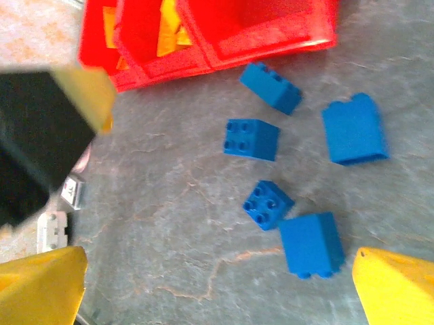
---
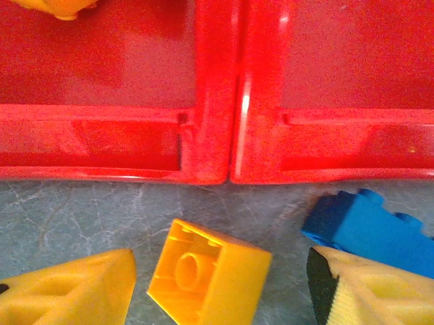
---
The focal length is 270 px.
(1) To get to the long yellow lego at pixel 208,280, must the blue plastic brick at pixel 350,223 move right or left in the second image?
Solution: left
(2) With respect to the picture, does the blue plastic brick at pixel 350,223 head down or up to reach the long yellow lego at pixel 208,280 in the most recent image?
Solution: down
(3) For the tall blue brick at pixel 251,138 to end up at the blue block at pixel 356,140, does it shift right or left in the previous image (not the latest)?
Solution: right
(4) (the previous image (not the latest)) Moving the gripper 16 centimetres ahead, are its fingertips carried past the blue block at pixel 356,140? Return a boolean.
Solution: true
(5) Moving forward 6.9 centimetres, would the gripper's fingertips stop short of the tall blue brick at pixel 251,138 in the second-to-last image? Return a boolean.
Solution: true
